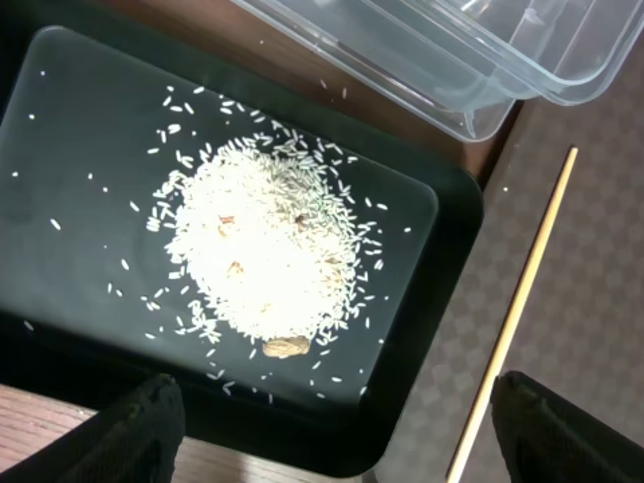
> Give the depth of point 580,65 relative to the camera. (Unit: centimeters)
17.9
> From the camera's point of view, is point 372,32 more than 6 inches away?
yes
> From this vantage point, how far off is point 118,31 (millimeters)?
226
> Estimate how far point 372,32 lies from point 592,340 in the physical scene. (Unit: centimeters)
25.3
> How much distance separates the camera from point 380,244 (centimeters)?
27.1
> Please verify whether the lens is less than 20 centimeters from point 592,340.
no
